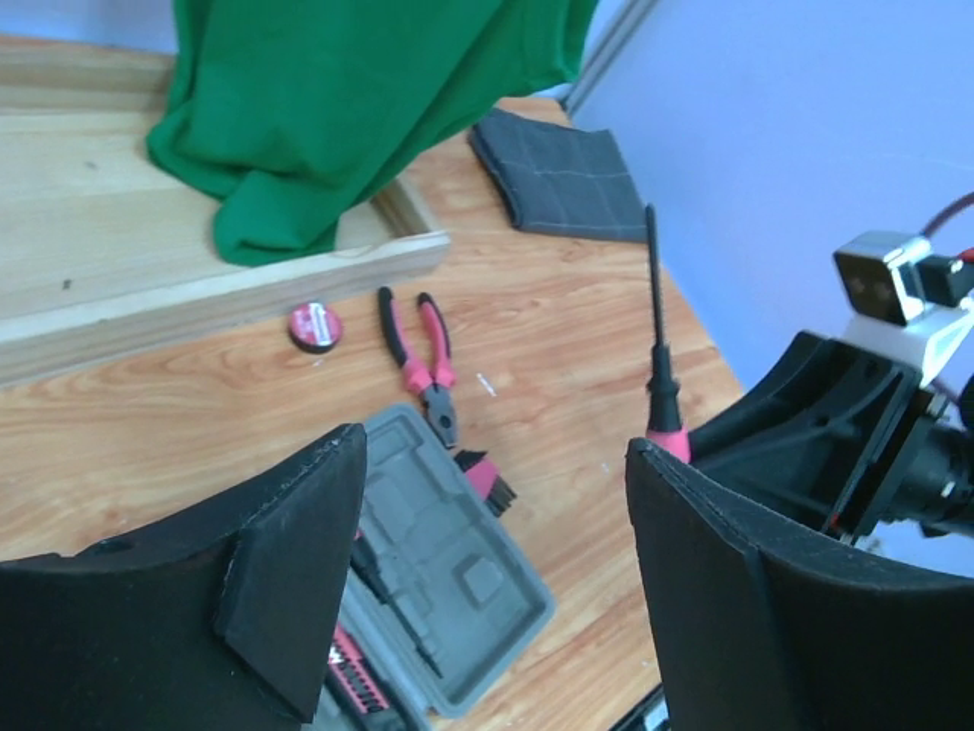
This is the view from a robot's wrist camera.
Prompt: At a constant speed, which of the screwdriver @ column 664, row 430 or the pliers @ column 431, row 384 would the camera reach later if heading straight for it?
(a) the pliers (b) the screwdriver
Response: a

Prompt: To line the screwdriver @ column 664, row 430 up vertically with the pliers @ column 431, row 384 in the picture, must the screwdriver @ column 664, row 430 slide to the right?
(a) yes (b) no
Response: b

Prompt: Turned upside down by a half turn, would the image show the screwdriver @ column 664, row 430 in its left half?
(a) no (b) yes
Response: b

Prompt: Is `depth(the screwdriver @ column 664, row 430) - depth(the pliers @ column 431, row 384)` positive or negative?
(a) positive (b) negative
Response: b

